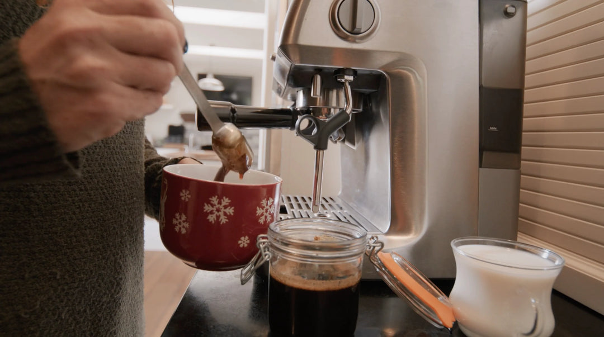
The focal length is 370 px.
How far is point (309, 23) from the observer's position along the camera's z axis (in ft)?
1.43

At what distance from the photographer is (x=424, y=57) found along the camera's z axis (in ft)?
1.59

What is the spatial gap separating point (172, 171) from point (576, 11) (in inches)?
23.4

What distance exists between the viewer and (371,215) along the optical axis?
594mm

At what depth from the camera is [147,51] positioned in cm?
24

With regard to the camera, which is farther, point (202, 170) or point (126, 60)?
point (202, 170)

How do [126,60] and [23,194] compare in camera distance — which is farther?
[23,194]

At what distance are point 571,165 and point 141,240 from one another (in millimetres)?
604

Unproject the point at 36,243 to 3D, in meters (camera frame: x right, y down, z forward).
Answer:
(-0.24, 0.07, 0.33)

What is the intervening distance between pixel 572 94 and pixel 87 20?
1.98 ft

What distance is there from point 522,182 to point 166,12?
2.03ft

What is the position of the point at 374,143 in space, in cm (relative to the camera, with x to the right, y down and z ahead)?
(11, -4, 58)

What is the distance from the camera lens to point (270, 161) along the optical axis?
52.5 inches

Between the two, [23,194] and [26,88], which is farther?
[23,194]

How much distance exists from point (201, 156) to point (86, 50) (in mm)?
3012

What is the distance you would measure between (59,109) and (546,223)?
644 millimetres

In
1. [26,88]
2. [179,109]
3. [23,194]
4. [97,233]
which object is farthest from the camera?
[179,109]

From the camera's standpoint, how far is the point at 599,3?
1.61ft

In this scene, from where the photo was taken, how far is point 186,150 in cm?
392

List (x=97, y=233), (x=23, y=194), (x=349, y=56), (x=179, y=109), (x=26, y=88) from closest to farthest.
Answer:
(x=26, y=88)
(x=23, y=194)
(x=97, y=233)
(x=349, y=56)
(x=179, y=109)

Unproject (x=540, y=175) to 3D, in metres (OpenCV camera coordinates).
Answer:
(0.38, 0.01, 0.59)

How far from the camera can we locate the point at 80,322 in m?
0.37

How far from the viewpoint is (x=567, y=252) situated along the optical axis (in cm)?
53
